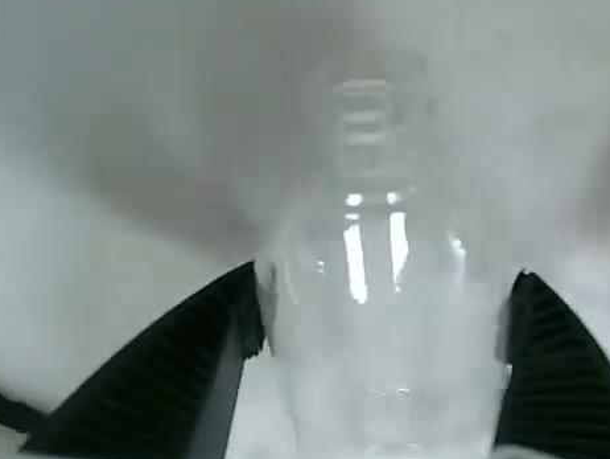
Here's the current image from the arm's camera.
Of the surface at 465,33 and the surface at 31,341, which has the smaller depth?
surface at 465,33
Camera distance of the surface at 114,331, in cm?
14.9
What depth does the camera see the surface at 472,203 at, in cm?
13.1
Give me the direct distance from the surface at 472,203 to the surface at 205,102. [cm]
6.1
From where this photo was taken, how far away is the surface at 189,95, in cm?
11.9
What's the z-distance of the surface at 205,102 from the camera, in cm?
11.9
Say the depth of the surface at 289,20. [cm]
11.1
